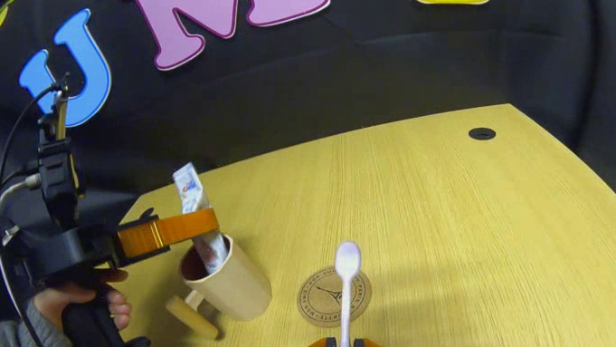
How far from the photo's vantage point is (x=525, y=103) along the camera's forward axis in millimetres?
543

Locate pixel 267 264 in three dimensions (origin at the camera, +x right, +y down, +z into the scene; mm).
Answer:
(-61, 146, 397)

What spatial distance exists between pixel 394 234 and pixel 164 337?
37.9cm

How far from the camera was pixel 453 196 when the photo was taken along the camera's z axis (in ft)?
1.23

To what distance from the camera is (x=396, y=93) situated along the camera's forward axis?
59.5 cm

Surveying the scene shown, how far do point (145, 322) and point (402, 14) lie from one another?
2.542ft

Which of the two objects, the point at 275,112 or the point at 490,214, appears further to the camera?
the point at 275,112

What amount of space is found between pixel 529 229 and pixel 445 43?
45.1 cm

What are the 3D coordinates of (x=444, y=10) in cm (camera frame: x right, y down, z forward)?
(25.3, -38.5, 44.7)

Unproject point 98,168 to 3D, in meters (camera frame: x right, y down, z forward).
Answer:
(-0.613, -0.045, 0.688)

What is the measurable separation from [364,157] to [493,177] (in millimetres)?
251

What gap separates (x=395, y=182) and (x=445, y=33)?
37.6cm

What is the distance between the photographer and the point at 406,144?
546 mm

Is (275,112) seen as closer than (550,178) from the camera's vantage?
No

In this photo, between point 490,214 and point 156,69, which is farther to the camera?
point 156,69

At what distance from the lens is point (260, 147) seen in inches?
27.48

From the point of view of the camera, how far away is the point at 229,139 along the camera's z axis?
67.9 centimetres

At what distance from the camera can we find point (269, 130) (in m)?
0.67

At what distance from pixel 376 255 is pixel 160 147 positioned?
0.60 m

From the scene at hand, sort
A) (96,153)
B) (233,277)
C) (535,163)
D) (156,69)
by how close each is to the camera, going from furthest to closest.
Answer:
(96,153) → (156,69) → (535,163) → (233,277)

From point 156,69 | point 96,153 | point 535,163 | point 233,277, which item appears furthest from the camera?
point 96,153

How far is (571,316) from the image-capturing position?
15.2 cm

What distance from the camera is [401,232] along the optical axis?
355 mm
